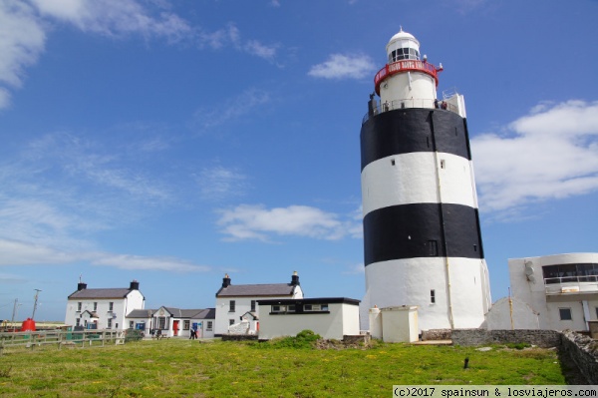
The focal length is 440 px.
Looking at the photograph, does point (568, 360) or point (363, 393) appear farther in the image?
point (568, 360)

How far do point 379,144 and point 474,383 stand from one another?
22172 millimetres

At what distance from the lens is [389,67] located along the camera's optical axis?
34.5m

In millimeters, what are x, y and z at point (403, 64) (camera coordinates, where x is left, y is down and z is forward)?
(-8084, -10443, 33875)

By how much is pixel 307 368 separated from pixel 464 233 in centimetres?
1840

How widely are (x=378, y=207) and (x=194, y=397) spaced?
2210cm

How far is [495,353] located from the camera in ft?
64.1

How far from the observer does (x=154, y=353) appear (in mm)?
23047

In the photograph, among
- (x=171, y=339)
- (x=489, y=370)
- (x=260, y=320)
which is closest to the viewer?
(x=489, y=370)

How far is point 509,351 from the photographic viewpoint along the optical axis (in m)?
20.0

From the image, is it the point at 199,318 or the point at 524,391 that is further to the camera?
the point at 199,318

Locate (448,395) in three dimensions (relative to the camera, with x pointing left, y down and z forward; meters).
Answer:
(-3.97, 5.23, 11.62)

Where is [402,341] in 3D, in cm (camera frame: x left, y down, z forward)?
(-630, 870, 2664)

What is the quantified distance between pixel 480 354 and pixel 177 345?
20182 millimetres

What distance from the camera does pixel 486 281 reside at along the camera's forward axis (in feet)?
101

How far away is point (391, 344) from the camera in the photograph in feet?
83.6

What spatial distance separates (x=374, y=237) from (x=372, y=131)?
822cm

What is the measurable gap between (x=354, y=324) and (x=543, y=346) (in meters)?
11.1

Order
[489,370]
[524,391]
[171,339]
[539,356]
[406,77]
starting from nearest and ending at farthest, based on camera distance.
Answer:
[524,391] → [489,370] → [539,356] → [406,77] → [171,339]

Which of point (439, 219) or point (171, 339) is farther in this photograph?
point (171, 339)

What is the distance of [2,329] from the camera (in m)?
45.2

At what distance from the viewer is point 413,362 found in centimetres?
1764

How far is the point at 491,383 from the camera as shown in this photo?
12.7 m
